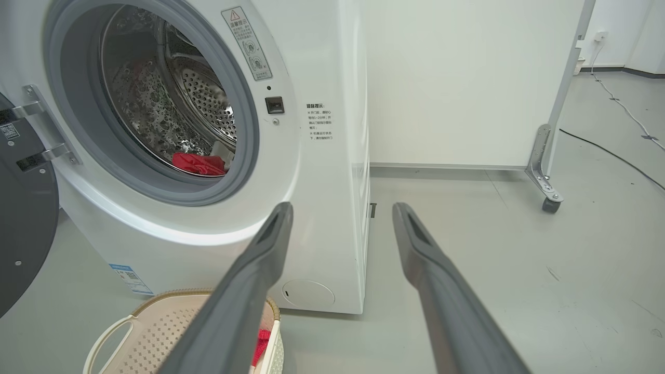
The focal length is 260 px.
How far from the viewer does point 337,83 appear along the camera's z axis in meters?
0.269

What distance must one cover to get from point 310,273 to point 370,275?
8.47 inches

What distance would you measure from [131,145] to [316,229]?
36.8 cm

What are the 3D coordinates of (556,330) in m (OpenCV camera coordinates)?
(0.431, 0.277, 0.465)

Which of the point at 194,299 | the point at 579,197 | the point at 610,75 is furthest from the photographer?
the point at 610,75

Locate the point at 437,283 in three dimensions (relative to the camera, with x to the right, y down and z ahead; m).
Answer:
(0.029, 0.027, 0.069)

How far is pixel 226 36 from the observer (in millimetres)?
275

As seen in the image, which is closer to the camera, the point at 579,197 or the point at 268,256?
the point at 268,256

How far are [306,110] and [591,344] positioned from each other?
64.4 cm

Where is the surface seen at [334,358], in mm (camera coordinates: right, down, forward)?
(6, 318, 464)

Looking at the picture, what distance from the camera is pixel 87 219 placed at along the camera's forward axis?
0.462 m

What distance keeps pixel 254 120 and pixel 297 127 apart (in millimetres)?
62

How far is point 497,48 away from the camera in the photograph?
0.668 metres

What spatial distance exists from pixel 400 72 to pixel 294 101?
567 millimetres

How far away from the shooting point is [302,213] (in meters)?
0.374

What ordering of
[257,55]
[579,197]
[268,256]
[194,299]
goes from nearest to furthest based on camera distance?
1. [268,256]
2. [257,55]
3. [194,299]
4. [579,197]

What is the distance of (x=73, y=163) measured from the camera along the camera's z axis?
410mm

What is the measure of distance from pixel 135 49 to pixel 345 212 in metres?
0.563

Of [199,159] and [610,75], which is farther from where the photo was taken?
[610,75]

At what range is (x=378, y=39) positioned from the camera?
27.79 inches

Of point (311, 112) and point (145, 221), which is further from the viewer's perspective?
point (145, 221)

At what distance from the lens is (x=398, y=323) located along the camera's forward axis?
0.508m

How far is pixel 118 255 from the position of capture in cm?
51.3
